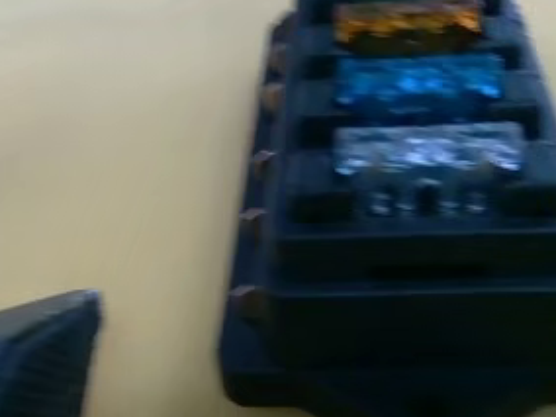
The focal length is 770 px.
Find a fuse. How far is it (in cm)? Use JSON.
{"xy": [431, 24], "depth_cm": 12.4}
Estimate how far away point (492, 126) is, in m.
0.099
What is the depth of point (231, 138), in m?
0.150
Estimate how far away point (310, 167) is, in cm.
9.8
